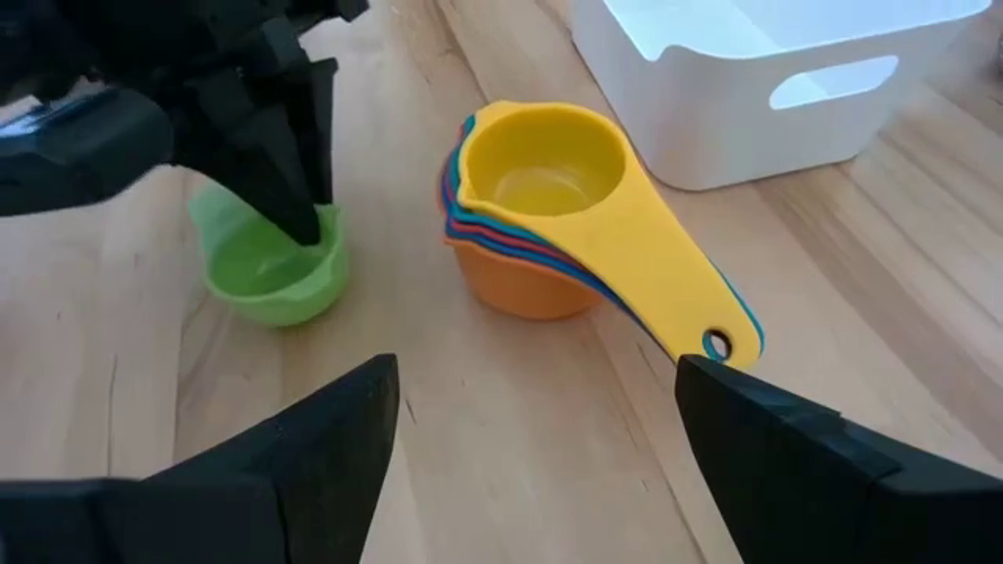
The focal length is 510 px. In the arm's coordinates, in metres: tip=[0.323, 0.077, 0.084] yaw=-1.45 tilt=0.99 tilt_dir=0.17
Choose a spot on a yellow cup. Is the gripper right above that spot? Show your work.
Yellow cup: at (552, 173)
Spot straight below the gripper: (548, 495)
Offset right in the picture ≈ 0.008 m
Offset up in the picture ≈ 0.117 m
Picture right, in the arm's axes = (cos(yaw), sin(yaw)) = (cos(-1.45), sin(-1.45)) = (0.121, -0.993)
Picture up, in the arm's axes = (-sin(yaw), cos(yaw)) = (0.993, 0.121)
Move = offset right · picture right + offset up · picture up = 0.008 · (0.121, -0.993) + 0.117 · (0.993, 0.121) = (0.117, 0.006) m
Goal = tip + move = (0.323, 0.077) + (0.117, 0.006) = (0.440, 0.083) m
Length of the move = √(0.117² + 0.006²) = 0.117 m
Lined up (within 0.02 m)? 0.117 ≥ 0.02, so no
